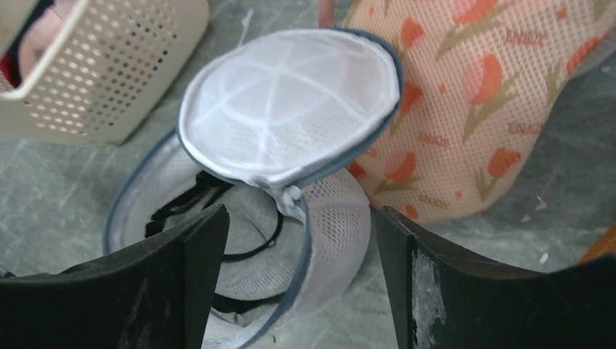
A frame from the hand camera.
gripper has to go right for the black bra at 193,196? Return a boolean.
false
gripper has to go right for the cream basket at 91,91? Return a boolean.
false
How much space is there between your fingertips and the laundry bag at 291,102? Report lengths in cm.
About 7 cm.
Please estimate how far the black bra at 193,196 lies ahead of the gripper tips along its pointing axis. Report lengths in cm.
I'd say 7 cm.
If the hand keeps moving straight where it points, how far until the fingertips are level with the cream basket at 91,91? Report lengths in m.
0.18 m from the fingertips.
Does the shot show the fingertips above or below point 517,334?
In the shot, the fingertips are above point 517,334.
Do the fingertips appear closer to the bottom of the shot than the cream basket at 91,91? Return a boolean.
True.
